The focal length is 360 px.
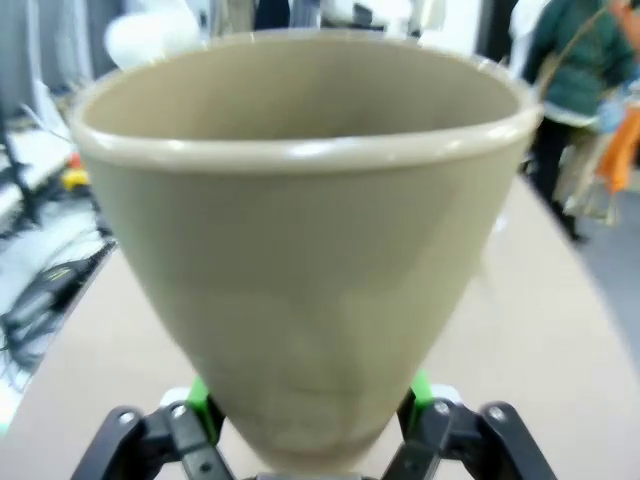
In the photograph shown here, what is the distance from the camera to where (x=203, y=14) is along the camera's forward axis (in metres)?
3.040

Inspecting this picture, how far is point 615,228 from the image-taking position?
2.086 m

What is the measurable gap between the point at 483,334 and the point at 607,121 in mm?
2009

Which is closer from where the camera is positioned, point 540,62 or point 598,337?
point 598,337

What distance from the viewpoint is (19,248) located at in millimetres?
605

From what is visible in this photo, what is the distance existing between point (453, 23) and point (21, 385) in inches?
166.12

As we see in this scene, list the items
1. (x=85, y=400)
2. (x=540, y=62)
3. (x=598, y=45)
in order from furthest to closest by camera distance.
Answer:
1. (x=540, y=62)
2. (x=598, y=45)
3. (x=85, y=400)

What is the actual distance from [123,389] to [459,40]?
164.23 inches

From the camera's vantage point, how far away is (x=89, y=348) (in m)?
0.279

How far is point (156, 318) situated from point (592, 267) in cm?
226.4

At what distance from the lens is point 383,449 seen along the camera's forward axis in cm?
22.9

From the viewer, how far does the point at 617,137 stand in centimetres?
181.2

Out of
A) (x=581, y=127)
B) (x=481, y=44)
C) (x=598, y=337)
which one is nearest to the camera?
(x=598, y=337)

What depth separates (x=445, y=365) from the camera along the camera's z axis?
285 millimetres

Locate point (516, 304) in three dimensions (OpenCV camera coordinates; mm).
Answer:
(205, 53, 340)

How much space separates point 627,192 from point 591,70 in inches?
87.48

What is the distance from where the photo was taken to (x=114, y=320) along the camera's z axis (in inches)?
12.09

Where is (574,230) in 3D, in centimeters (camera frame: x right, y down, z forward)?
(160.7, -14.9, 190.8)

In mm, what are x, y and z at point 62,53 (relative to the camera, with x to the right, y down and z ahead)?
(-2410, -1874, 2401)

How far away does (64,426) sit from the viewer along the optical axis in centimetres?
21.6

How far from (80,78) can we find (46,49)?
0.494 meters

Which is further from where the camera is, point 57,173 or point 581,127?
point 581,127

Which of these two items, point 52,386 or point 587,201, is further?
point 587,201
